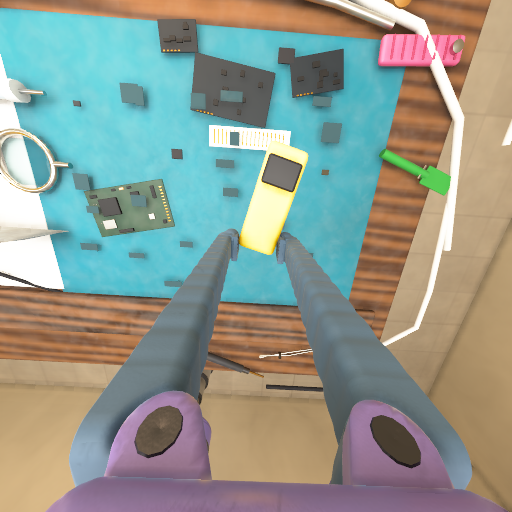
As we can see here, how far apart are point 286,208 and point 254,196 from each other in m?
0.051

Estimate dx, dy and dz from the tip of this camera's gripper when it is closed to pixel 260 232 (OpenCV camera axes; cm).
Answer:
(0.4, -1.9, -2.1)

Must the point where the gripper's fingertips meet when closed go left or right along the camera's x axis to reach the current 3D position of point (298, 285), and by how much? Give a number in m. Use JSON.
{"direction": "right", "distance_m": 0.035}

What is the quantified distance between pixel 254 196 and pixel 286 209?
0.051 meters

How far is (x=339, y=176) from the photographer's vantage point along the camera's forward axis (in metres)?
0.529

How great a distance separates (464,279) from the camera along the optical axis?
1446 millimetres

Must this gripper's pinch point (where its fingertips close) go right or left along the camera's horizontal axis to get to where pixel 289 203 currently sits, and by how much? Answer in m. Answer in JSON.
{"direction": "right", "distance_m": 0.047}

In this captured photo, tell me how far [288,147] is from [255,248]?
0.494 feet

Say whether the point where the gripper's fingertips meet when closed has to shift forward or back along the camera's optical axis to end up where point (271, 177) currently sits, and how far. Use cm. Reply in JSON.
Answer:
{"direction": "back", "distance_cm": 4.6}

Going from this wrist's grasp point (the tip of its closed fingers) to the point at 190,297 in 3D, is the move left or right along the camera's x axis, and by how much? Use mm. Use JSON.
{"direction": "left", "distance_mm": 40}

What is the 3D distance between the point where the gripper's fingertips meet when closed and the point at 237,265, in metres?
0.320

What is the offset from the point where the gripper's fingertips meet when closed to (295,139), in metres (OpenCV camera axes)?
(0.105, -0.302, 0.199)

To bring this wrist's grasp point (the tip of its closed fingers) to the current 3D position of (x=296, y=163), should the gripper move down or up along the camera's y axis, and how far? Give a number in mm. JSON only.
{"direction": "up", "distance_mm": 110}

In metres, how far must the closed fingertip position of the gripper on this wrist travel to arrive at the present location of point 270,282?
0.348

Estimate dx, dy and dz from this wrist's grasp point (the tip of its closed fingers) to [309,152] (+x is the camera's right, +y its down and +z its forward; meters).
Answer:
(0.146, -0.272, 0.209)

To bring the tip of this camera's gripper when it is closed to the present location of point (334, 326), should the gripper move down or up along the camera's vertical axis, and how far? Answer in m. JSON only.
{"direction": "down", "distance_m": 0.051}

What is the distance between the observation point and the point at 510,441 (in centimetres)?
123.9

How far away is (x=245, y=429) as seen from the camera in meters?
1.557

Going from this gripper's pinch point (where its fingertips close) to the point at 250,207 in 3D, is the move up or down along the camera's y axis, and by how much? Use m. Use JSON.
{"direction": "up", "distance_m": 0.056}

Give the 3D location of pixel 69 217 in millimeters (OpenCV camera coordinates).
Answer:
(-577, -119, 567)
